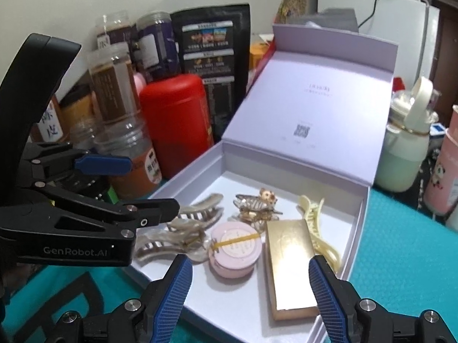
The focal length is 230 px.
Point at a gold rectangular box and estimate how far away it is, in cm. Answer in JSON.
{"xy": [289, 246], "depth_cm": 22.0}
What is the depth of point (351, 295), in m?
0.08
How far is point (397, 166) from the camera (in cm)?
30.2
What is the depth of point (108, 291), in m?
0.21
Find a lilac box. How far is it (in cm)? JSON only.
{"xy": [306, 130], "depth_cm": 30.2}
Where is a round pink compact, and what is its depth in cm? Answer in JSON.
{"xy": [235, 259], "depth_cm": 21.5}
